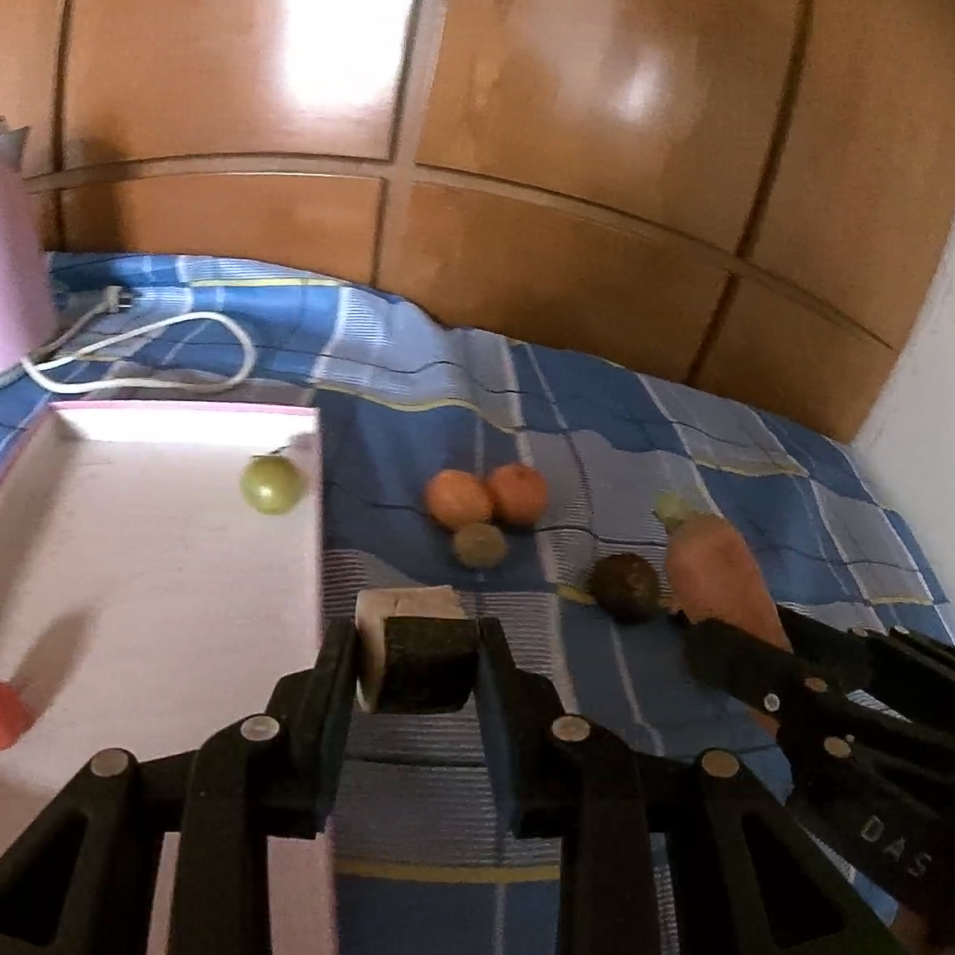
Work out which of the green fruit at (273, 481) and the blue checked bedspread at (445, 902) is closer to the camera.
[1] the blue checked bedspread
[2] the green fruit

1

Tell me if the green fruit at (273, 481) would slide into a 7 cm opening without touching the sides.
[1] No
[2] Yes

2

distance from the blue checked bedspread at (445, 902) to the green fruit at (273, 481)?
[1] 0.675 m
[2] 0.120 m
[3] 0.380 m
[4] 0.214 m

4

